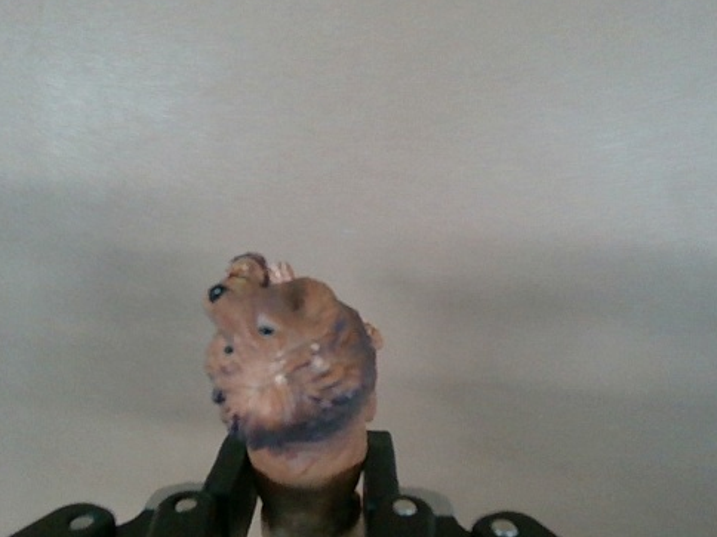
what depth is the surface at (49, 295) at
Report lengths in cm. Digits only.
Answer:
26.9
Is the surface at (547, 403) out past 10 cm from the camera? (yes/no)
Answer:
yes
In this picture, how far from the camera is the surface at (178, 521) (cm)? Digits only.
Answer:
11.2
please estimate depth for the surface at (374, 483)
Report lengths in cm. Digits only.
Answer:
13.2
